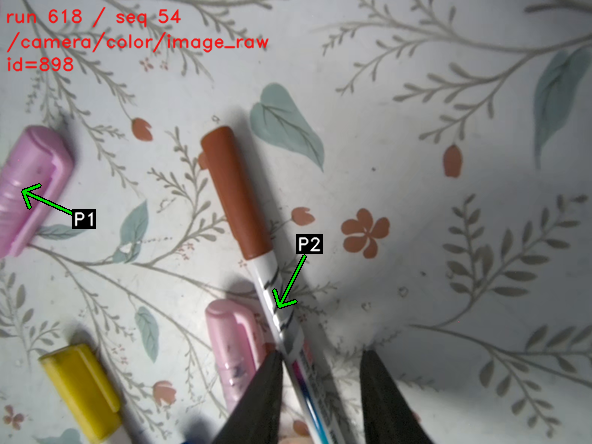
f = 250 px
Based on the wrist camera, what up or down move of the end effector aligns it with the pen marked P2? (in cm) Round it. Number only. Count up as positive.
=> 2
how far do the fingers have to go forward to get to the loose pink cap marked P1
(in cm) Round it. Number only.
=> 3
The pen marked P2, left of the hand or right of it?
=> left
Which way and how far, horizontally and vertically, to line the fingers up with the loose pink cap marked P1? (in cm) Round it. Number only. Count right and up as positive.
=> [-11, 5]
